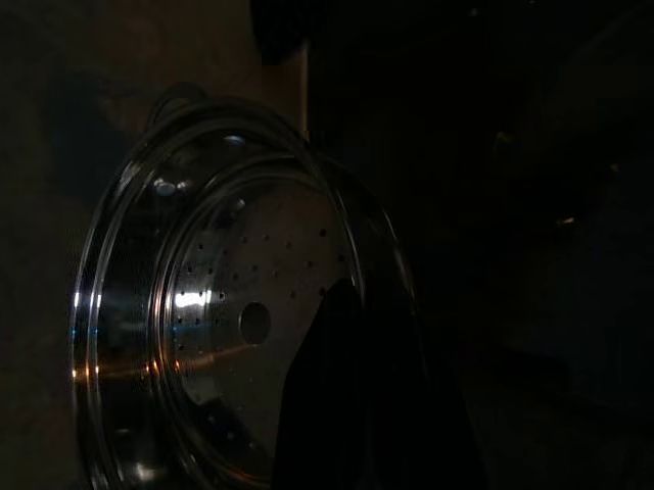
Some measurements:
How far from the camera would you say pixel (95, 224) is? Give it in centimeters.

20.6 centimeters

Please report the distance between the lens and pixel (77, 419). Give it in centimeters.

20.0 centimeters

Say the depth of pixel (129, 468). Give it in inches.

7.6 inches

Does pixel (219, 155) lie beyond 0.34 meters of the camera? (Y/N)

N

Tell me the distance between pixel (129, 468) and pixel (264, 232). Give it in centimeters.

12.8 centimeters

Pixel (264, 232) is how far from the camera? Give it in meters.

0.192 meters

